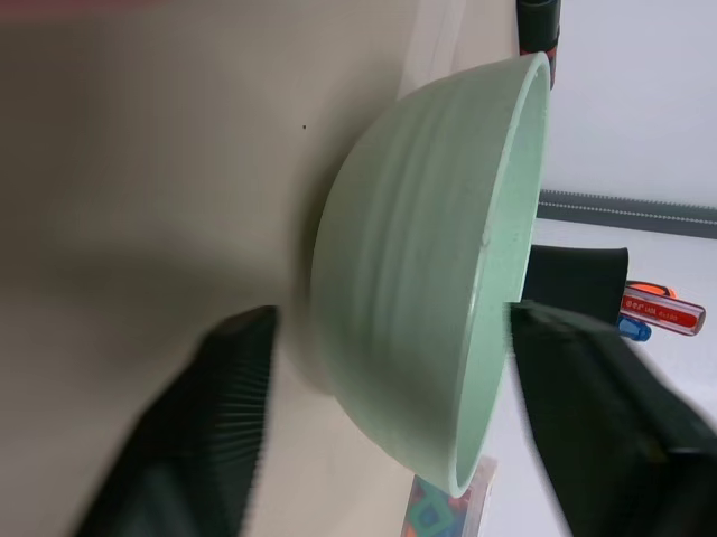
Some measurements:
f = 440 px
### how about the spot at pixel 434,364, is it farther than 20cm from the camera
no

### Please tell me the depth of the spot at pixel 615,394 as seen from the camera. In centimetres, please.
6.4

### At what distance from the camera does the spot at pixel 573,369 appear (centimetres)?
7.1

